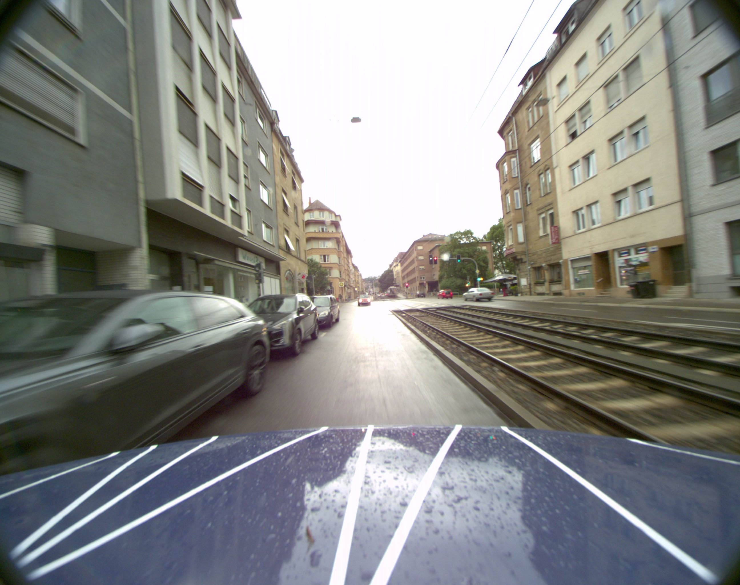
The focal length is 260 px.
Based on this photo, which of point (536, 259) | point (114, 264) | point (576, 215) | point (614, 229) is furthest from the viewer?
point (536, 259)

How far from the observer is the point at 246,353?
3876mm

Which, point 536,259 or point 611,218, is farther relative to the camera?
point 536,259

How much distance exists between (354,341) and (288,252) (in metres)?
15.4

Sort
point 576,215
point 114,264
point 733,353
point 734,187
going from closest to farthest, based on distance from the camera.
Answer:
point 733,353
point 114,264
point 734,187
point 576,215

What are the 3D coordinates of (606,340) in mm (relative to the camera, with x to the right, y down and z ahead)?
(6592, 1273, 7274)

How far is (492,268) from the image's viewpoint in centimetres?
7096

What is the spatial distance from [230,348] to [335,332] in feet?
28.0

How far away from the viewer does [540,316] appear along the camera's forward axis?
1177cm

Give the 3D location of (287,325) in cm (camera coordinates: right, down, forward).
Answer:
(-213, 75, 654)

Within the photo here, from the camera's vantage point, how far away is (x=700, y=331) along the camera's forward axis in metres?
7.19

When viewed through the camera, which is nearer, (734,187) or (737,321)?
(737,321)

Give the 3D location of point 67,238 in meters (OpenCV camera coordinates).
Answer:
(-6.93, -1.29, 5.93)

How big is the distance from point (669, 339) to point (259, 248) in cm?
1682

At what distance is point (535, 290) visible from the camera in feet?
83.9

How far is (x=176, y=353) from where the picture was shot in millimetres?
2649

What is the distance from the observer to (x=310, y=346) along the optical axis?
8.88m

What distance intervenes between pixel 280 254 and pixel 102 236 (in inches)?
545

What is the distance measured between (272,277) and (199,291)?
5241mm

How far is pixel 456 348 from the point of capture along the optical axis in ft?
24.7

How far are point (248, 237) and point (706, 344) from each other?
1789cm

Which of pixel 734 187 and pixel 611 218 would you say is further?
pixel 611 218

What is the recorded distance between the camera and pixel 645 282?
14620 mm
